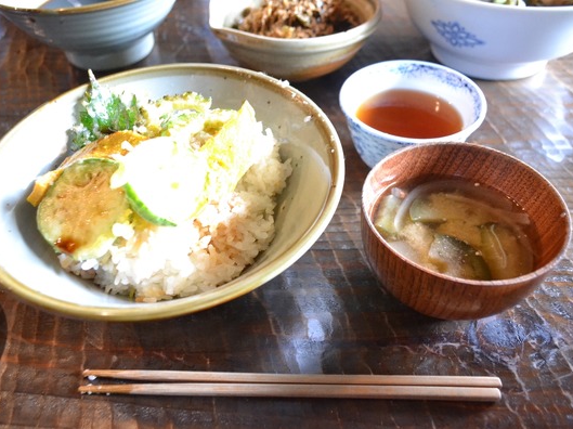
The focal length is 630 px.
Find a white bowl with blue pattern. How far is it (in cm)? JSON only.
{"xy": [407, 81], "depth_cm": 46.9}
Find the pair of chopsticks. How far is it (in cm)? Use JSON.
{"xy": [296, 386], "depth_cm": 31.4}
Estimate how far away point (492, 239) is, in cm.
34.0
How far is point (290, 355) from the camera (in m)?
0.334
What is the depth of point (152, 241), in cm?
33.6
